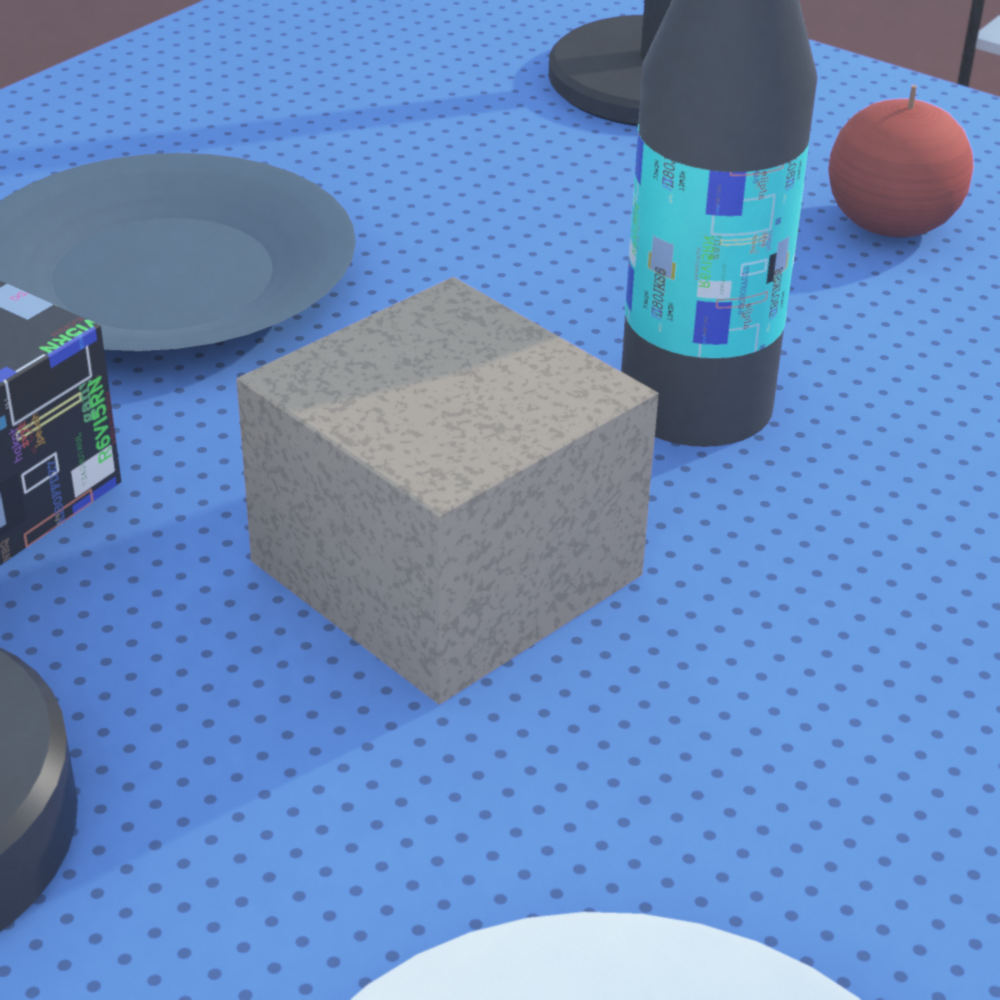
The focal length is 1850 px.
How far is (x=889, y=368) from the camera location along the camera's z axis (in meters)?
0.742

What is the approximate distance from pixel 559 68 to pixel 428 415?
1.315 feet

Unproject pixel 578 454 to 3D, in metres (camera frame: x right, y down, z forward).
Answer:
(0.024, -0.014, 0.574)

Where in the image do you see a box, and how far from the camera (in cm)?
(446, 482), 54.9 cm

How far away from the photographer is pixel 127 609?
24.33 inches

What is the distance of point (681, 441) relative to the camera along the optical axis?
697mm

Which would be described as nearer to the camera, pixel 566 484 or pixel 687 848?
pixel 687 848

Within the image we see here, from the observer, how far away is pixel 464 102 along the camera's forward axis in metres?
0.924

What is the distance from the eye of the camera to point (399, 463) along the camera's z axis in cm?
55.6

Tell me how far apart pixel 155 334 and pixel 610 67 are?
0.312 m

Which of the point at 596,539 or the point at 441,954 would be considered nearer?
the point at 441,954

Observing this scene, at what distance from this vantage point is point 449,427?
57.1 centimetres

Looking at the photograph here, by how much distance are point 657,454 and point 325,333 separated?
0.152m

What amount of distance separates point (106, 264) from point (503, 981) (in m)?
0.413

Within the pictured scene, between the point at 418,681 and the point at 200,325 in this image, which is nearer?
the point at 418,681

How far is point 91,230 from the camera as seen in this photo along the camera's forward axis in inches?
31.74

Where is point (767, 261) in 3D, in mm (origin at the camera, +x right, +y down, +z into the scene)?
(94, -84, 654)

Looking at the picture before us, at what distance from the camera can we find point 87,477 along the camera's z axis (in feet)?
2.148
